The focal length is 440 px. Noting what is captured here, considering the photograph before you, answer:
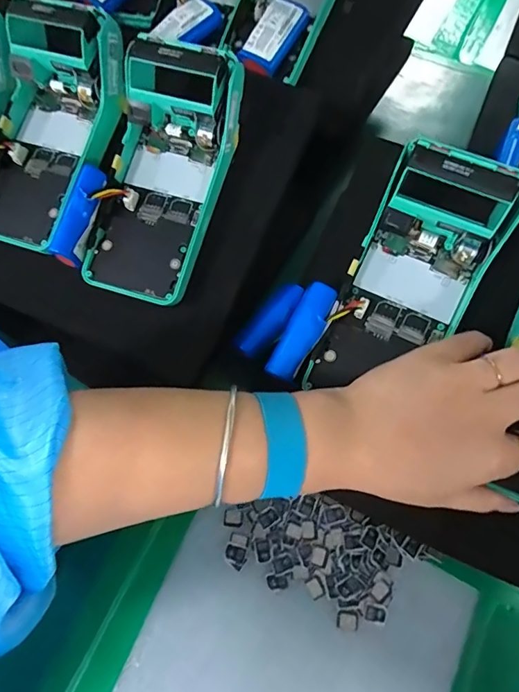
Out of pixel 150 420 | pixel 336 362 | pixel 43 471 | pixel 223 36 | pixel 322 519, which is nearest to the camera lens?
pixel 43 471

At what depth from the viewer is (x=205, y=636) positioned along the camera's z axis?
300 millimetres

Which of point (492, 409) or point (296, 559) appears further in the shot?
point (296, 559)

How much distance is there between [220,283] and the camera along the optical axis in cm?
32.8

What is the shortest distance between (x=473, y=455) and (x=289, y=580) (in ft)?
0.514

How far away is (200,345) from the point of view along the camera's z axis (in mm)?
323

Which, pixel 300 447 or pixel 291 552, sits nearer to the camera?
pixel 300 447

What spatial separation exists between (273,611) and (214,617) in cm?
4.0

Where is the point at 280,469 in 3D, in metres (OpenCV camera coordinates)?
(0.011, 0.065, 0.232)

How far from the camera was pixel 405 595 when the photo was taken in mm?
309

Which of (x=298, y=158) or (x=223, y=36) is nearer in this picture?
(x=298, y=158)

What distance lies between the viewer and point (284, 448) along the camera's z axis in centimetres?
23.3

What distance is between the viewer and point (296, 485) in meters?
0.235

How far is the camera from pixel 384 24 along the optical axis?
410 millimetres

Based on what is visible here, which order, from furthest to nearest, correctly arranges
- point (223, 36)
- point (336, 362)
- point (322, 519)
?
1. point (223, 36)
2. point (322, 519)
3. point (336, 362)

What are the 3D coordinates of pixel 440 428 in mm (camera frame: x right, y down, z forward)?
(99, 45, 244)

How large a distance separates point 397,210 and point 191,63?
16.6 cm

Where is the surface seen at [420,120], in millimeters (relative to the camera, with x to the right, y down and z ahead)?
(179, -253, 488)

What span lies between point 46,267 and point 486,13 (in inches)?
24.81

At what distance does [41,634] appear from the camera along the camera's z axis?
0.308m

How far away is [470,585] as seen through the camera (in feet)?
1.036

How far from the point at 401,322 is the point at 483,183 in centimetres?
9.4

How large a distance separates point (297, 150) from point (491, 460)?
0.251m
